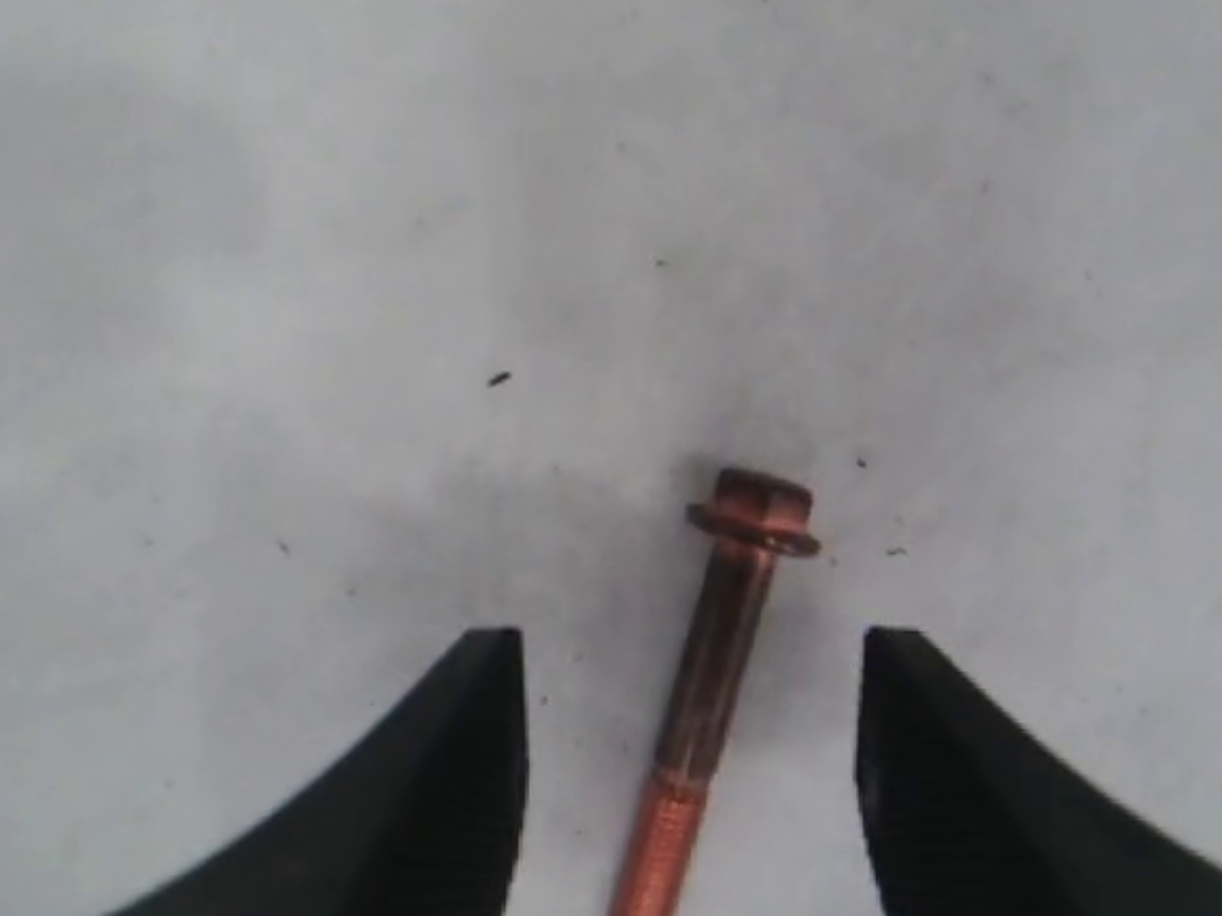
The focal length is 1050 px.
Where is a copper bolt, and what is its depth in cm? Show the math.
Pixel: (713, 702)
Endpoints: (679, 900), (764, 474)
Apparent size = sqrt((764 - 679)**2 + (900 - 474)**2) = 434 px
Real size ~ 6.3 cm
Depth = focal length * real size / apparent size = 1050 * 6.3 / 434 = 15.2 cm
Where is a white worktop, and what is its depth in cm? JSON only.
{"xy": [321, 213], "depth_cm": 15.2}
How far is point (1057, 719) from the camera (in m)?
0.16
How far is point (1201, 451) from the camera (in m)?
0.16
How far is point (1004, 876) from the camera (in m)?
0.07
